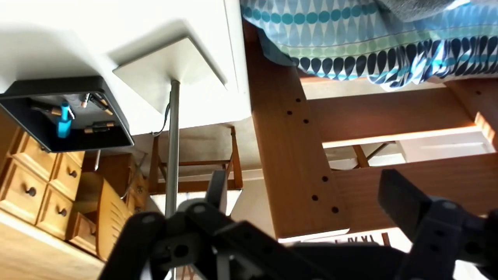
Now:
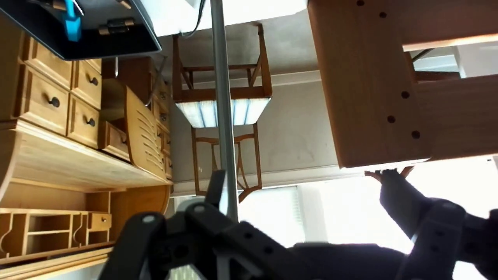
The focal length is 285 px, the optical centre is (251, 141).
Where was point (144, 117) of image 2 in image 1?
[117, 208]
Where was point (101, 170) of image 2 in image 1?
[63, 265]
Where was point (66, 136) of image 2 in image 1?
[35, 225]
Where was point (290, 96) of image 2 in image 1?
[262, 189]
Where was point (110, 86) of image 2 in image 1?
[88, 179]
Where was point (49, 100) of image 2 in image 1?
[27, 190]
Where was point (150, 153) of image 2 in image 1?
hidden
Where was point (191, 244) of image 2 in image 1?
on the gripper
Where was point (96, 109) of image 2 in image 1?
[70, 200]
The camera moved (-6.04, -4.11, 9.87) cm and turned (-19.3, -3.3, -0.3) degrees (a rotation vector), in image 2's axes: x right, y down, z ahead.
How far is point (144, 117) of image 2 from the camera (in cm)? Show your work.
Match in image 1: (117, 208)
Lens distortion: small
Without the rotation = (117, 208) rotated by (19.3, 3.3, 0.3) degrees = (139, 110)
Shift in y = 110 - 117 = -7 px, too small to triangulate
Depth: about 130.5 cm
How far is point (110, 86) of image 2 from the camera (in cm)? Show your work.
Match in image 1: (88, 179)
Lens distortion: small
Without the rotation = (88, 179) rotated by (19.3, 3.3, 0.3) degrees = (107, 81)
Shift in y = 81 - 86 = -5 px, too small to triangulate
Depth: about 118.0 cm
